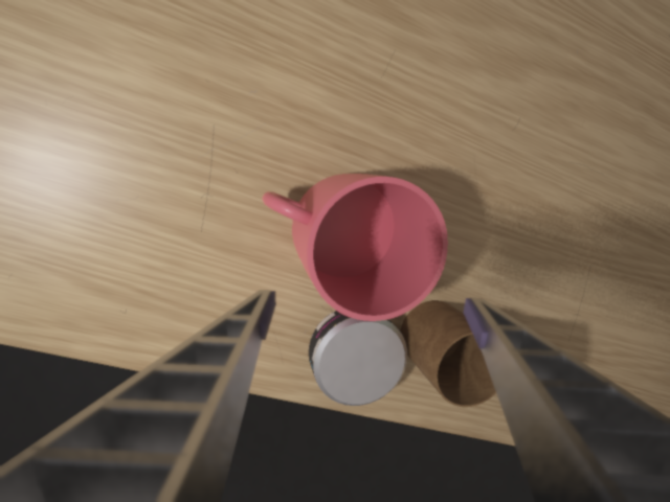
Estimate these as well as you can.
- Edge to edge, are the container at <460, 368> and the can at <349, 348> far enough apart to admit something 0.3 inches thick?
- no
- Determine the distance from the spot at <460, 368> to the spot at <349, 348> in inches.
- 4.5 inches
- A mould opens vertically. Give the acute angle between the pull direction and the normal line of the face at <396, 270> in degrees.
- 88°
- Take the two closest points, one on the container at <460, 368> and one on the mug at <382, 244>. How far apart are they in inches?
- 2.1 inches
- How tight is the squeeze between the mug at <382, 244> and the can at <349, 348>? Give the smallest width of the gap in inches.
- 0.8 inches
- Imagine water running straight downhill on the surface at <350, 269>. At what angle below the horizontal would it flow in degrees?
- 0°
